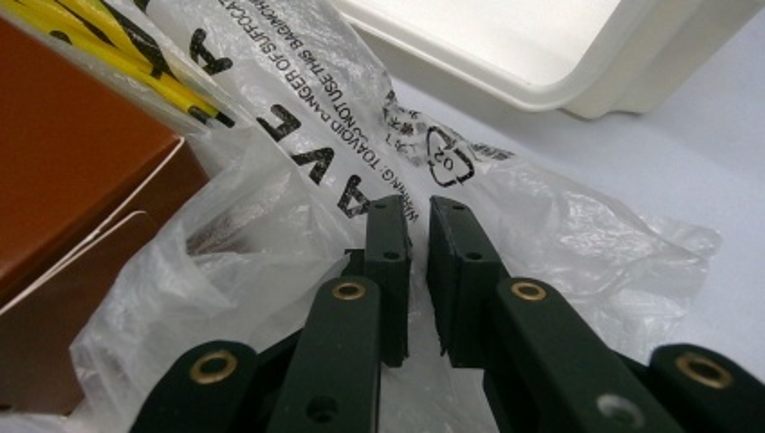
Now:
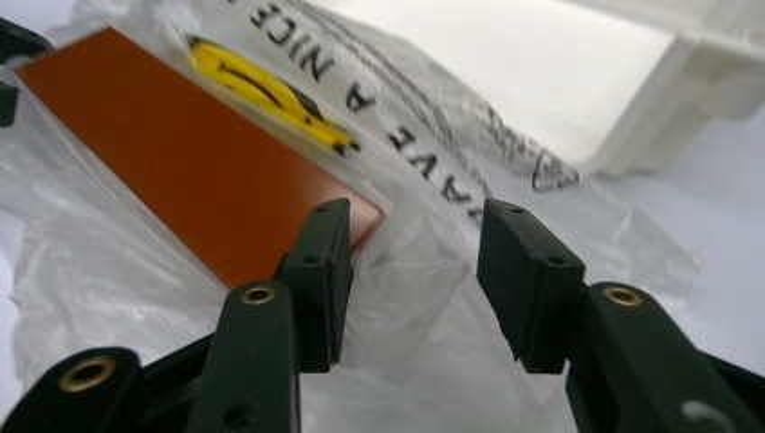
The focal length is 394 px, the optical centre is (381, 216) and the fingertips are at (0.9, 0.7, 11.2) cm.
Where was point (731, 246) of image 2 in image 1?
[745, 216]
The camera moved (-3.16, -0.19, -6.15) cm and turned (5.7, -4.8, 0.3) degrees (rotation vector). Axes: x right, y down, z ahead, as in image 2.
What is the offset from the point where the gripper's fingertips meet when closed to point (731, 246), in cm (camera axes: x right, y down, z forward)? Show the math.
Same point in image 1: (745, 216)
Lens distortion: small
With the camera's turn undone = (745, 216) rotated by (-5.7, 4.8, -0.3) degrees = (814, 255)
Parallax in x = 814 - 731 = 83 px
Pixels from centre = 814 - 381 = 433 px
Depth = (focal length × move right - pixels from centre × move ahead) / parallax = (394 × (-3.16) - 433 × (-6.15)) / 83 = (-1245.04 - (-2662.95)) / 83 = 1417.91 / 83 = 17.1 cm
Right of the camera ≈ 15.4 cm
Down from the camera ≈ 1.3 cm
From the fingertips = (right, down, depth) - fingertips = (15.4, 1.3, 17.1) - (0.9, 0.7, 11.2) = (14.5, 0.6, 5.9) cm
Is that point where the fingertips would close? no
